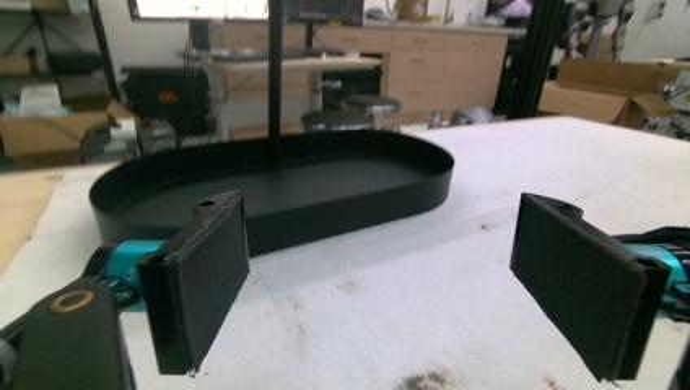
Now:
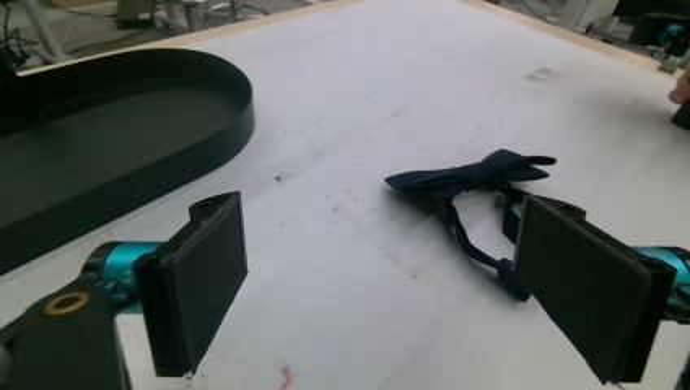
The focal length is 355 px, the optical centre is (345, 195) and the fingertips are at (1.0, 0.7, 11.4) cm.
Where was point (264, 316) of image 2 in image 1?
[507, 329]
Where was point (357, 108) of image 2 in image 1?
[542, 187]
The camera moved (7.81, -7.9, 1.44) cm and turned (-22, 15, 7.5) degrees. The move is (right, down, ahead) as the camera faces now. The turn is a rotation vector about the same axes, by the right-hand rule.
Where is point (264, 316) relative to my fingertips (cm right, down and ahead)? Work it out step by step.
Same point in image 1: (507, 329)
Lens distortion: small
Corrected for the turn = (507, 329) rotated by (22, -15, -7.5) degrees = (404, 169)
Parallax in y = 169 − 316 = -147 px
Pixels from centre = 169 − 195 = -26 px
Depth = (focal length × move down − pixels from centre × move ahead) / parallax = (355 × (-7.9) − (-26) × 1.44) / (-147) = (-2804.5 − (-37.44)) / (-147) = -2767.06 / (-147) = 18.8 cm
Right of the camera = (x − centre x) × depth / focal length = (264 − 345) × 18.8 / 355 = -4.3 cm
Down from the camera = (y − centre y) × depth / focal length = (316 − 195) × 18.8 / 355 = 6.4 cm
Offset = (right, down, depth) − fingertips = (-4.3, 6.4, 18.8) − (1.0, 0.7, 11.4) = (-5.3, 5.7, 7.4) cm
Is that point where the fingertips would close? no
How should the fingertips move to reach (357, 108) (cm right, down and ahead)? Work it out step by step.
Same point in image 1: (542, 187)
Lens distortion: small
Corrected for the turn = (542, 187) rotated by (22, -15, -7.5) degrees = (434, 30)
Parallax in y = 30 − 108 = -78 px
Pixels from centre = 30 − 195 = -165 px
Depth = (focal length × move down − pixels from centre × move ahead) / parallax = (355 × (-7.9) − (-165) × 1.44) / (-78) = (-2804.5 − (-237.6)) / (-78) = -2566.9 / (-78) = 32.9 cm
Right of the camera = (x − centre x) × depth / focal length = (357 − 345) × 32.9 / 355 = 1.1 cm
Down from the camera = (y − centre y) × depth / focal length = (108 − 195) × 32.9 / 355 = -8.1 cm
Offset = (right, down, depth) − fingertips = (1.1, -8.1, 32.9) − (1.0, 0.7, 11.4) = (0.1, -8.8, 21.5) cm
Is that point where the fingertips would close? no
